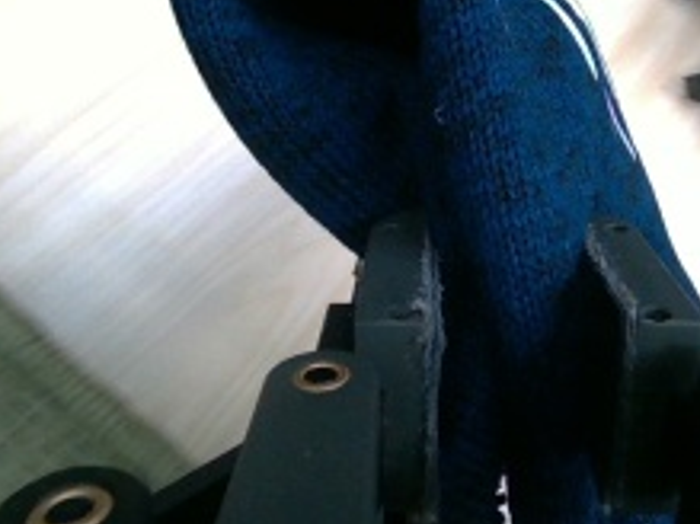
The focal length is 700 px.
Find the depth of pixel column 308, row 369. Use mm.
~74 mm
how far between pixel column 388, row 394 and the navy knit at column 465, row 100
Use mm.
~39 mm
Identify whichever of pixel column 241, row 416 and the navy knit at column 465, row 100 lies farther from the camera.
pixel column 241, row 416
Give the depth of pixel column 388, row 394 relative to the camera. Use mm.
~77 mm
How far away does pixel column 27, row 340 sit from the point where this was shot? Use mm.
~322 mm
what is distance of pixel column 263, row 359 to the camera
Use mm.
~341 mm
